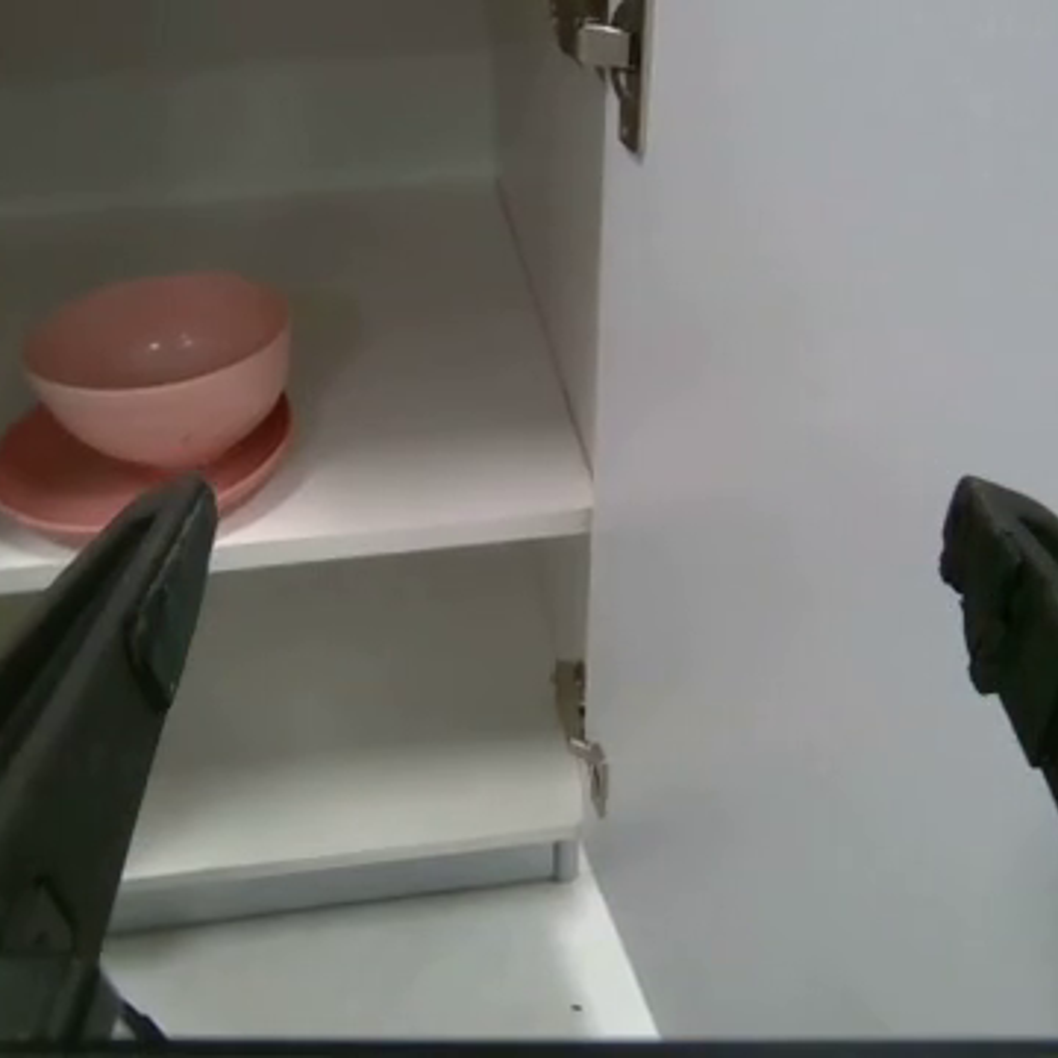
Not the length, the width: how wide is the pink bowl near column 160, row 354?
roughly 13.8 centimetres
